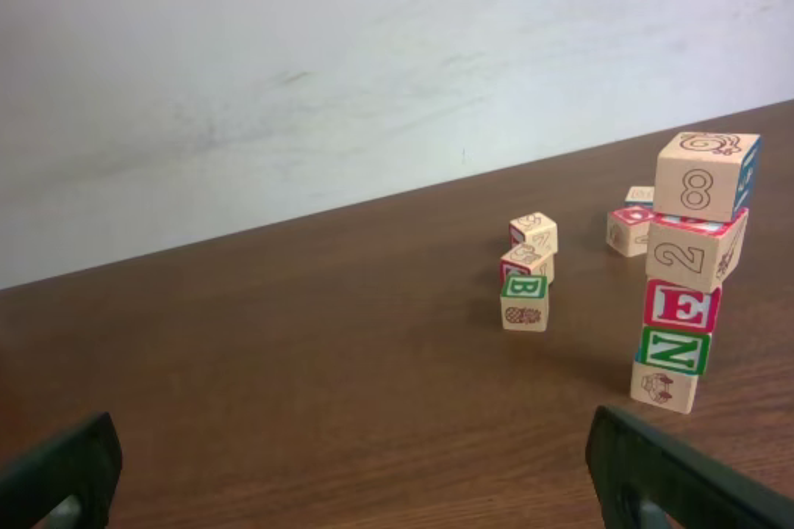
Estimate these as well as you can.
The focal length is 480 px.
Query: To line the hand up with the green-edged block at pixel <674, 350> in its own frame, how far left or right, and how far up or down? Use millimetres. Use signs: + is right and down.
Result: 167, 77
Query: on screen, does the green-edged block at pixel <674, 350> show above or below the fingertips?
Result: above
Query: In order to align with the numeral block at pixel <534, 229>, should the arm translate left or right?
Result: right
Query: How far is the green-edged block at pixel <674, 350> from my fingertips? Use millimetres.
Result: 227
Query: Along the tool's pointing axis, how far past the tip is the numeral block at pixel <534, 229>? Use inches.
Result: 12.5
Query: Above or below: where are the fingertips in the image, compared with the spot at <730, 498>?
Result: above
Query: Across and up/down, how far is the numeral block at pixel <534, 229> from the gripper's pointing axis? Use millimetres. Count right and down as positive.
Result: 153, 83
